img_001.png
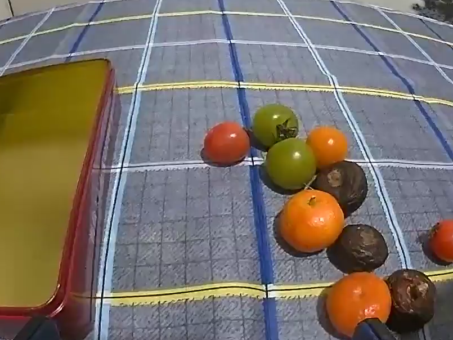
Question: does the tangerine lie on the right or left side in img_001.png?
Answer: right

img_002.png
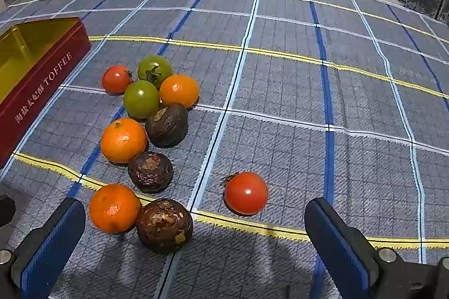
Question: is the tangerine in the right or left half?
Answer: left

